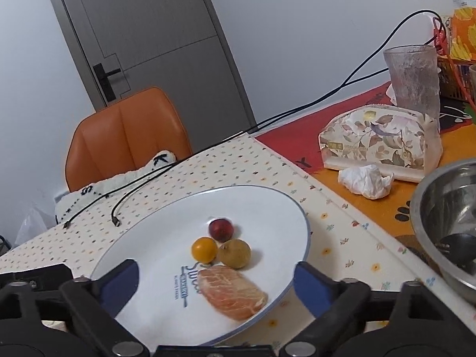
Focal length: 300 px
The brown round fruit at (235, 254) and the white plate at (269, 218): distance? Answer in millimeters.
Answer:
Around 52 mm
What's the as-the-crow-flies distance from the crumpled tissue at (366, 180) to the floral tissue box at (380, 143)? Answer in millimeters.
Answer:
Around 46 mm
Verify: width of the brown round fruit at (235, 254) > 70 mm?
Answer:
No
open gripper how much for the small orange fruit at (204, 249)? Answer in millimeters.
Answer:
Around 24 mm
